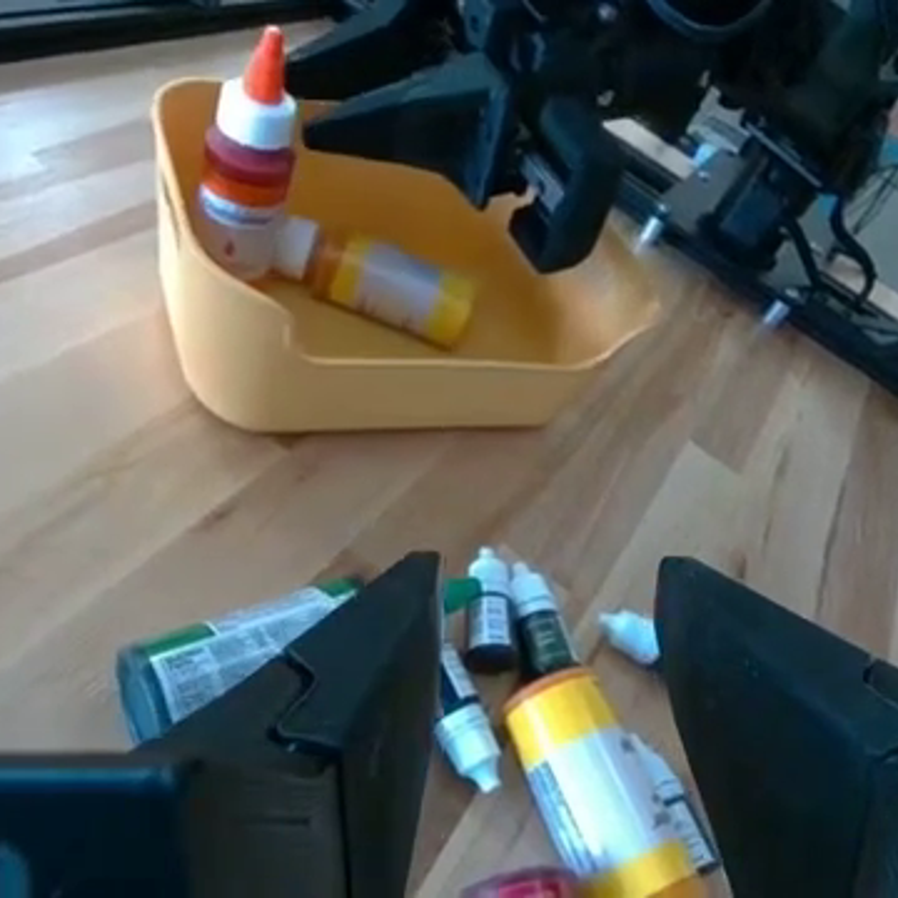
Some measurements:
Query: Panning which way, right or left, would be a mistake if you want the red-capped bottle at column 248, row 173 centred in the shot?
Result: right
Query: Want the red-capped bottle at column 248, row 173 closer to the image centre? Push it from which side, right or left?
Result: left
